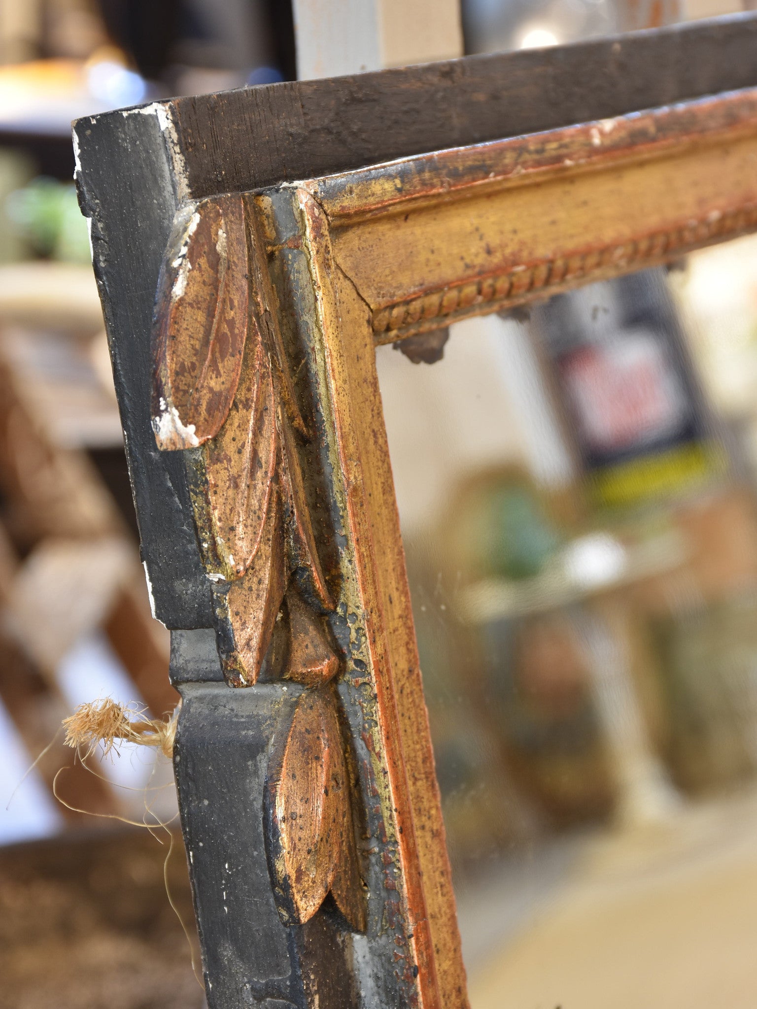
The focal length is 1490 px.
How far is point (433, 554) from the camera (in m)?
0.381
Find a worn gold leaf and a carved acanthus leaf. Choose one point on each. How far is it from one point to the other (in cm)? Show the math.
Worn gold leaf: at (200, 323), depth ≈ 30.8 cm
Carved acanthus leaf: at (258, 529), depth ≈ 31.7 cm
Difference in the image plane ≈ 4.4 cm
Depth difference = 31.7 − 30.8 = 0.9 cm
Total distance = √(difference in the image plane² + depth difference²) = √(4.4² + 0.9²) = 4.5 cm
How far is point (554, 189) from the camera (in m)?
0.383
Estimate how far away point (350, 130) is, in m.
0.354
